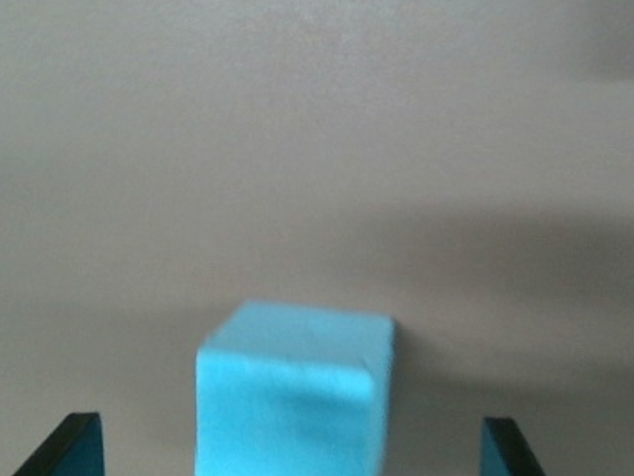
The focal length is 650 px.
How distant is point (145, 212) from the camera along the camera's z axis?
0.937ft

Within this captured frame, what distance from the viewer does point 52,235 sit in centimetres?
29.9

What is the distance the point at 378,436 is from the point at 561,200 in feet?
0.37

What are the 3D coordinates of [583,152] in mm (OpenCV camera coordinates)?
(101, -33, 239)

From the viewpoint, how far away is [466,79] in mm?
244

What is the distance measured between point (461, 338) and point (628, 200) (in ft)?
0.28

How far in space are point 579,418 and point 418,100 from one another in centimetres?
14.3

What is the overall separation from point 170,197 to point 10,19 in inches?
4.21

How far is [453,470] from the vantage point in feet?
0.91

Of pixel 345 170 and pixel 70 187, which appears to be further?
pixel 70 187

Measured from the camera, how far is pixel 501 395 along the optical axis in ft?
0.87

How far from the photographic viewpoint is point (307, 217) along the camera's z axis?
27.0 cm

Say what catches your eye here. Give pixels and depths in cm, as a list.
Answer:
- blue block [292, 421]: 21.9 cm

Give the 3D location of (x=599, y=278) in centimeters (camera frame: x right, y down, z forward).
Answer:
(11.0, 1.6, 24.7)

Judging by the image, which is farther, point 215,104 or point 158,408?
point 158,408

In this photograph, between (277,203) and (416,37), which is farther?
(277,203)

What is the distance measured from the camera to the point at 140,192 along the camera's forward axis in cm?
28.5

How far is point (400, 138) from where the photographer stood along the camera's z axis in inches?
10.01
